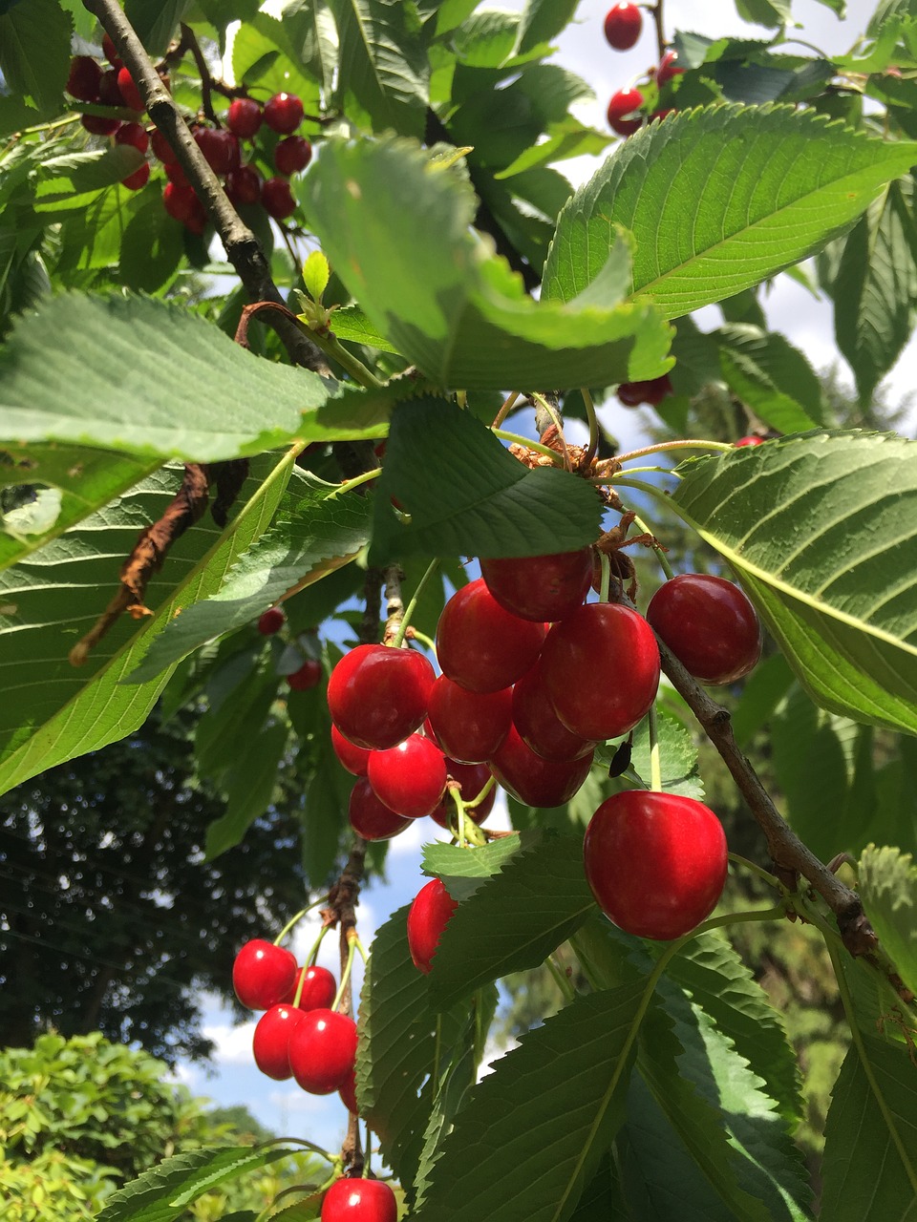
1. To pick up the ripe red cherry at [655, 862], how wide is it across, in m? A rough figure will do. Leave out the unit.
0.02
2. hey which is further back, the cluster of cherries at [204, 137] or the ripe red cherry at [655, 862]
cluster of cherries
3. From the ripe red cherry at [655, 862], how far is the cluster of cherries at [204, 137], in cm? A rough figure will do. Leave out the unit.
35
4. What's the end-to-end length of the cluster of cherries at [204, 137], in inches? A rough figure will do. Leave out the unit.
3
